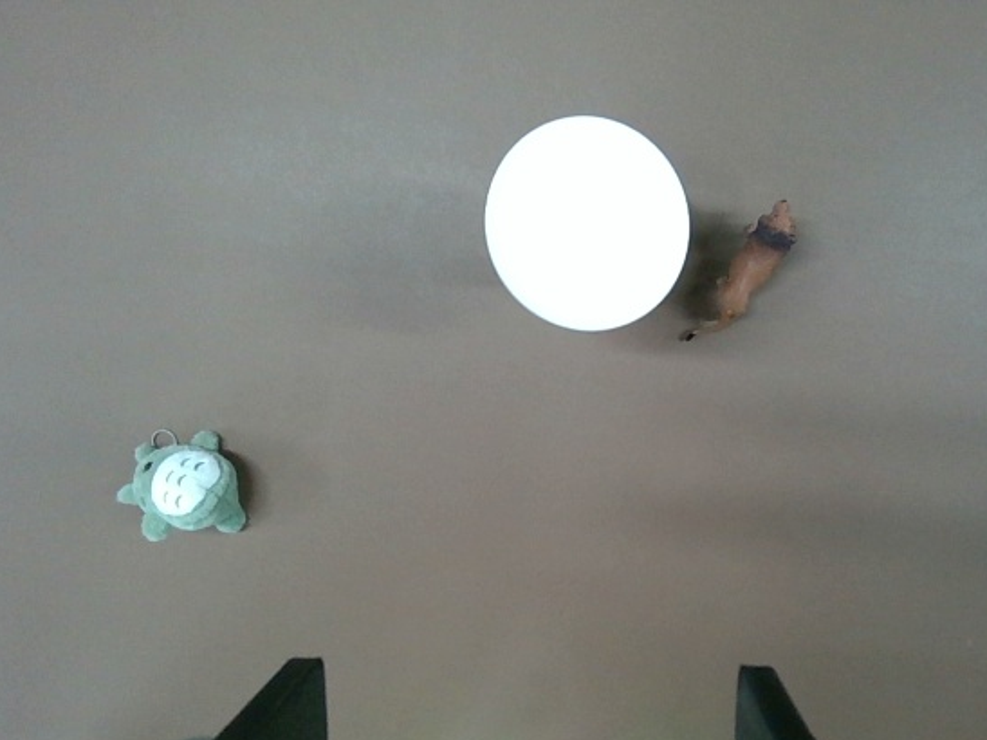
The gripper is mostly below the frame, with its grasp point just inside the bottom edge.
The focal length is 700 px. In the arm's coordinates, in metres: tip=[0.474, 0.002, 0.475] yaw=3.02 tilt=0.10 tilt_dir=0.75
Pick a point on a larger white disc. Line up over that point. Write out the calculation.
Larger white disc: at (585, 222)
Spot straight below the gripper: (599, 421)
Gap right in the picture ≈ 0.001 m
Gap up in the picture ≈ 0.143 m
Picture right, in the arm's axes = (cos(yaw), sin(yaw)) = (cos(3.02), sin(3.02)) = (-0.993, 0.121)
Picture up, in the arm's axes = (-sin(yaw), cos(yaw)) = (-0.121, -0.993)
Move = gap right × picture right + gap up × picture up = 0.001 × (-0.993, 0.121) + 0.143 × (-0.121, -0.993) = (-0.018, -0.142) m
New position = tip + move = (0.474, 0.002) + (-0.018, -0.142) = (0.456, -0.140) m
Distance to move = √((-0.018)² + (-0.142)²) = 0.143 m
Lined up to begin with (within 0.02 m)? 0.143 ≥ 0.02, so no
